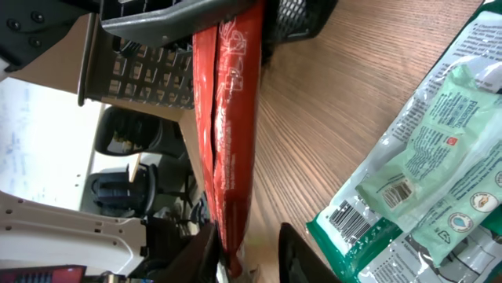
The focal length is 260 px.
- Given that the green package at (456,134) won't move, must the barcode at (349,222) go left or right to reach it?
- Right.
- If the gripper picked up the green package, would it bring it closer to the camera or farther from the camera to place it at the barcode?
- Farther.
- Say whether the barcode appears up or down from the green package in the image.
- Down.
